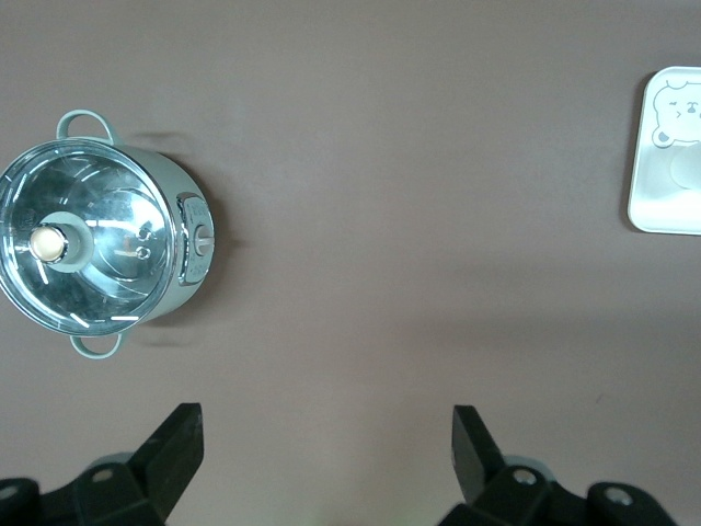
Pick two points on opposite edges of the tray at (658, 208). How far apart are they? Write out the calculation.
Physical size: about 21.9 cm
Edges: (663, 69), (663, 232)
Size in pixels = 232 - 69 = 163 px
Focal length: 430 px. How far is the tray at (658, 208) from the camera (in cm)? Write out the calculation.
Depth = focal length * physical size / size in pixels = 430 * 21.9 / 163 = 57.8 cm
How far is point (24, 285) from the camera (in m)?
0.526
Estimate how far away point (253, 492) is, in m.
0.691
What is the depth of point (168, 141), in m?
0.623
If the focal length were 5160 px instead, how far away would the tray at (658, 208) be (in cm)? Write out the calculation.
Depth = focal length * physical size / size in pixels = 5160 * 21.9 / 163 = 693.3 cm
